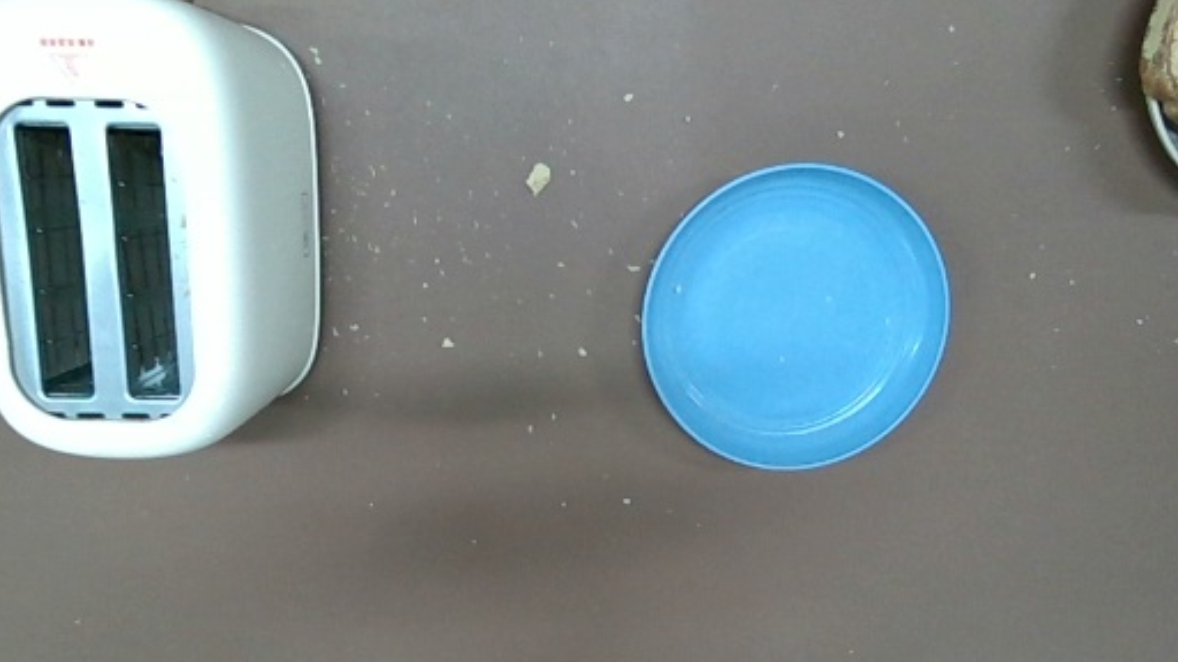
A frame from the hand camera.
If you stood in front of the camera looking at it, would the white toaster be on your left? No
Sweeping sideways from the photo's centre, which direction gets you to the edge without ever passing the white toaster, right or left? Right
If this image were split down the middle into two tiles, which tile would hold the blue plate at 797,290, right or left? Right
